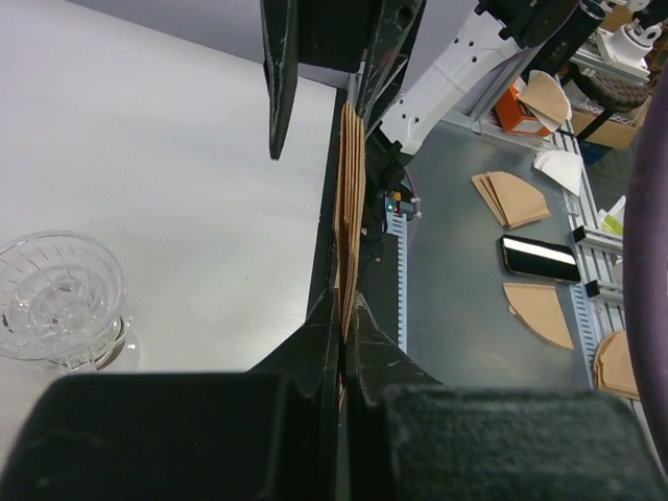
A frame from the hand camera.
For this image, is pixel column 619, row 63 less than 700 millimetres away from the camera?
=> no
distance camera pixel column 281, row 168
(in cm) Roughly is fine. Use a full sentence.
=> The depth of pixel column 281, row 168 is 70 centimetres.
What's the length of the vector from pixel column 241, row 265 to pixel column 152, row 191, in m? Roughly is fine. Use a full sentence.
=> A straight line from pixel column 241, row 265 to pixel column 152, row 191 would be 0.17 metres long.
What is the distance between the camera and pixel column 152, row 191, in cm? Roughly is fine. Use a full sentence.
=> Pixel column 152, row 191 is at a depth of 61 centimetres.
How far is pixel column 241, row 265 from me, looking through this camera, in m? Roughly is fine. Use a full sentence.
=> Seen from the camera, pixel column 241, row 265 lies at a depth of 0.60 metres.
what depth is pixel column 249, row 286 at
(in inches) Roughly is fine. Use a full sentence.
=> Pixel column 249, row 286 lies at roughly 23 inches from the camera.
